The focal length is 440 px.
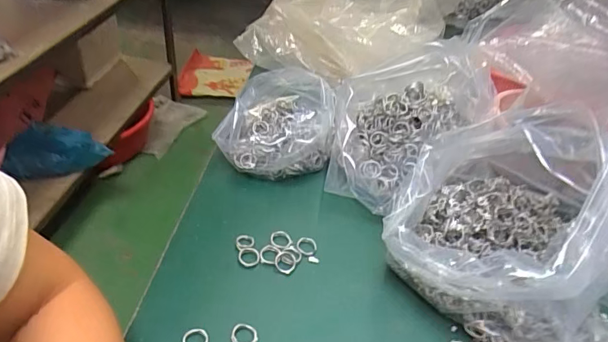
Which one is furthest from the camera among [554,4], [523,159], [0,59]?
[0,59]

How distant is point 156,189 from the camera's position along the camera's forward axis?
157.9 centimetres

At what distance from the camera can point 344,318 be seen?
0.426m

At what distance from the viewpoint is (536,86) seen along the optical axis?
54.0 centimetres

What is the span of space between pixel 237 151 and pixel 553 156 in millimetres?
338

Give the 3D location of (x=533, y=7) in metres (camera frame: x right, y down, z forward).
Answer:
(0.346, -0.247, 0.704)

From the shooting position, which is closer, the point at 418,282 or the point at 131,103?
the point at 418,282

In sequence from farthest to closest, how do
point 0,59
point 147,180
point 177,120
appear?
point 177,120 → point 147,180 → point 0,59

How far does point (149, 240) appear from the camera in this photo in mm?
1390

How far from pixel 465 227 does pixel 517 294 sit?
0.241 ft

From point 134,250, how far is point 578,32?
124.8 centimetres

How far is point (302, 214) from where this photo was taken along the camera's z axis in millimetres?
509

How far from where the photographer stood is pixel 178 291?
419 millimetres

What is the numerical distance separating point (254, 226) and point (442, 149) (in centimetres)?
21.5

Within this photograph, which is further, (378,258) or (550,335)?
(378,258)

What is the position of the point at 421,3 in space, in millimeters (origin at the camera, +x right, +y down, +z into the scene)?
(232, -335, 915)

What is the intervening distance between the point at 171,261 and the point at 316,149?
0.229 meters

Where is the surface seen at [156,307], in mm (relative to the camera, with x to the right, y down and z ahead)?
(-137, 127, 400)

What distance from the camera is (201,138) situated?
1.828m

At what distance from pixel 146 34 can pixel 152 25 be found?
22.4 cm

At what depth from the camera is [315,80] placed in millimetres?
545

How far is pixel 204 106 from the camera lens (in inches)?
73.23

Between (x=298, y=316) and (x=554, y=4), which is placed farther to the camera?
(x=554, y=4)
